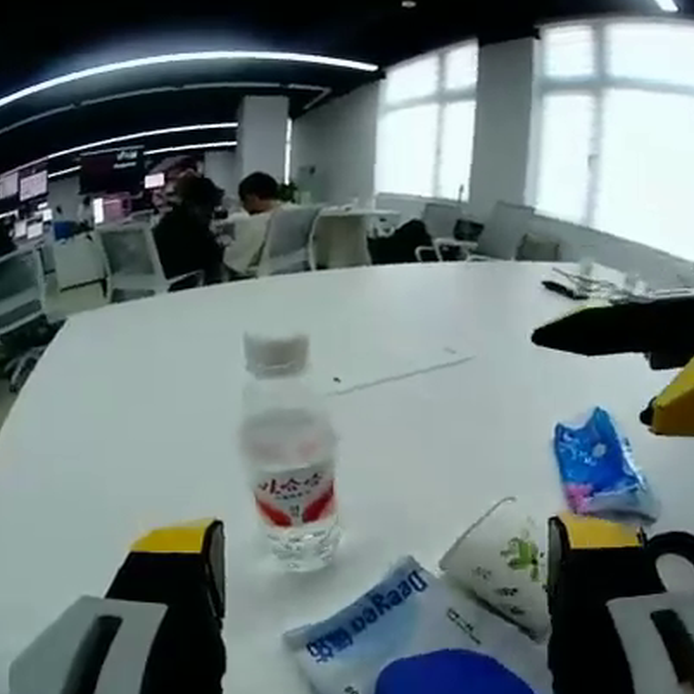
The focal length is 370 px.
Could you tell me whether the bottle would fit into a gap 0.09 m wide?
Yes
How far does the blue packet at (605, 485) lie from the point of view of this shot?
The depth is 0.284 m.
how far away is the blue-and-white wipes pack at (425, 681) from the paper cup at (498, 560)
It's about 0.087 m.
